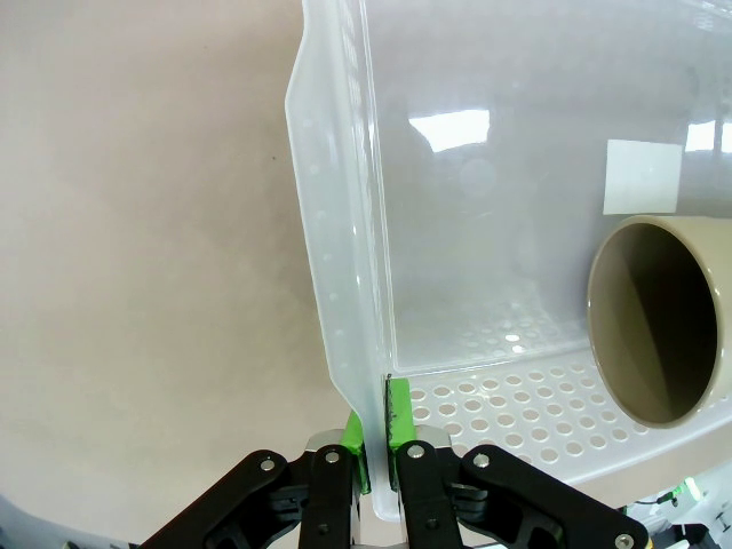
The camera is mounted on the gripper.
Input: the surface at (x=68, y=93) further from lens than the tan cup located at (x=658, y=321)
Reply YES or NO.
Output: NO
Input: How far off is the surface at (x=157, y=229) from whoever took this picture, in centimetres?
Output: 16.6 cm
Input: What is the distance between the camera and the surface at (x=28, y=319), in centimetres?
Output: 18.4 cm
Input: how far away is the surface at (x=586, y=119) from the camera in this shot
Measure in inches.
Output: 5.9 in
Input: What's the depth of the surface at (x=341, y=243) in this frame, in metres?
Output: 0.093 m
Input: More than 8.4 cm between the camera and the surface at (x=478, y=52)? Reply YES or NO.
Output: YES
